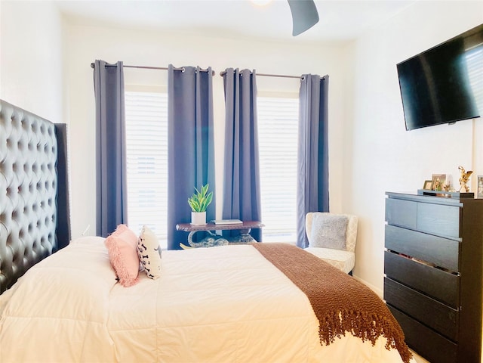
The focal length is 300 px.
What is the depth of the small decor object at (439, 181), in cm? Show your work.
Endpoints: (439, 173), (439, 190)
True size ≈ 14.2 cm
Apparent size = 190 − 173 = 17 px
Distance from the camera = focal length × true size / apparent size = 300 × 14.2 / 17 = 250.6 cm
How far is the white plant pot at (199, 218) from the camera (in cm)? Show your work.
Endpoints: (191, 218), (206, 218)
True size ≈ 16.7 cm
Apparent size = 206 − 191 = 15 px
Distance from the camera = focal length × true size / apparent size = 300 × 16.7 / 15 = 334.0 cm
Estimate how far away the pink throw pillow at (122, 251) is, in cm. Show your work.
Endpoints: (118, 225), (133, 284)
True size ≈ 37.0 cm
Apparent size = √((133 − 118)² + (284 − 225)²) = 61 px
Distance from the camera = focal length × true size / apparent size = 300 × 37.0 / 61 = 182.0 cm
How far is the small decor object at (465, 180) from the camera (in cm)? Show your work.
Endpoints: (462, 166), (463, 192)
True size ≈ 18.2 cm
Apparent size = √((463 − 462)² + (192 − 166)²) = 26 px
Distance from the camera = focal length × true size / apparent size = 300 × 18.2 / 26 = 210.0 cm
